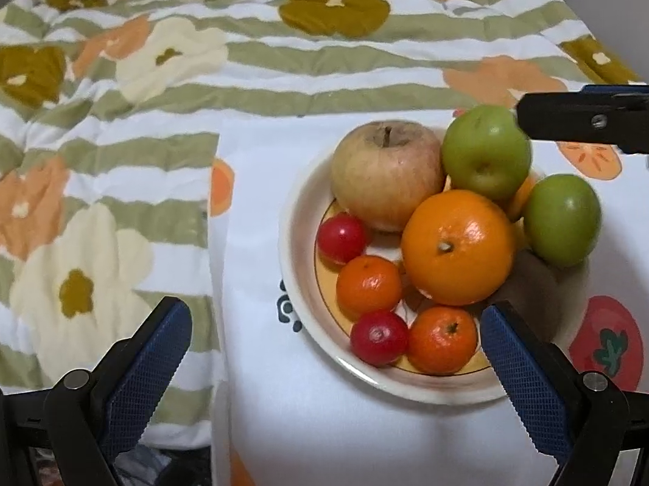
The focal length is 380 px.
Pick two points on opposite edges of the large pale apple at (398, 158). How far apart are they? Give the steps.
Physical size ≈ 7.0 cm
Edge pixels: (345, 210), (428, 129)
Apparent size = √((428 − 345)² + (210 − 129)²) = 116 px
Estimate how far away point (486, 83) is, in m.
0.66
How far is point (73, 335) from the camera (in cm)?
37.8
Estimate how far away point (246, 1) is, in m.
0.85
